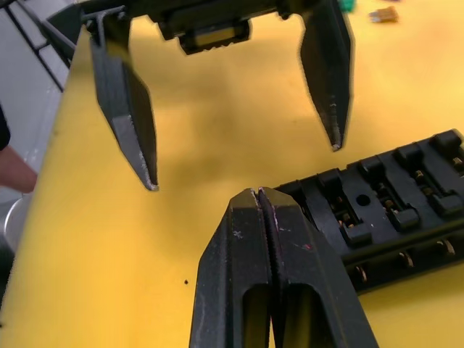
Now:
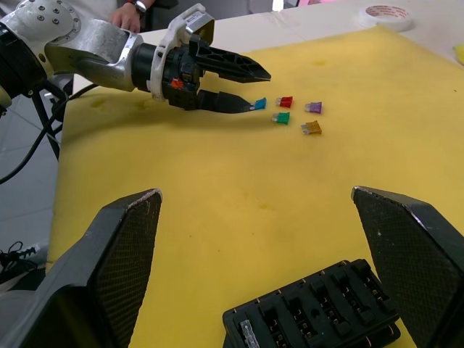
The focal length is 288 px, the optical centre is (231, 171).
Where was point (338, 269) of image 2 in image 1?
[405, 150]
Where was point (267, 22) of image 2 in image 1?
out of view
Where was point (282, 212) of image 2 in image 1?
hidden
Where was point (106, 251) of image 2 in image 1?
on the gripper
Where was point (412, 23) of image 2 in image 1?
out of view
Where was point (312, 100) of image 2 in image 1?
out of view
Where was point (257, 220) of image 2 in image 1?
[295, 107]
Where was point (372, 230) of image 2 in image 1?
on the gripper
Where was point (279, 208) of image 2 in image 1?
hidden
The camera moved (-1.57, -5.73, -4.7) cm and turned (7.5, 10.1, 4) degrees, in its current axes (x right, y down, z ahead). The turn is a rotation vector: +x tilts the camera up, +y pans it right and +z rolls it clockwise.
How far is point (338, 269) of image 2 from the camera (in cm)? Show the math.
Same point in image 1: (405, 150)
Lens distortion: small
Without the rotation = (405, 150) rotated by (-7.5, -10.1, -4) degrees = (341, 179)
Shift in y = 179 - 269 = -90 px
Pixels from centre = 179 - 171 = 8 px
Depth = (focal length * move down - pixels from centre * move ahead) / shift = (288 * (-5.73) - 8 * (-4.7)) / (-90) = (-1650.24 - (-37.6)) / (-90) = -1612.64 / (-90) = 17.9 cm
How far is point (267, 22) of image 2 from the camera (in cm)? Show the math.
Same point in image 1: out of view, so can't triangulate
Estimated depth ≈ 59.9 cm
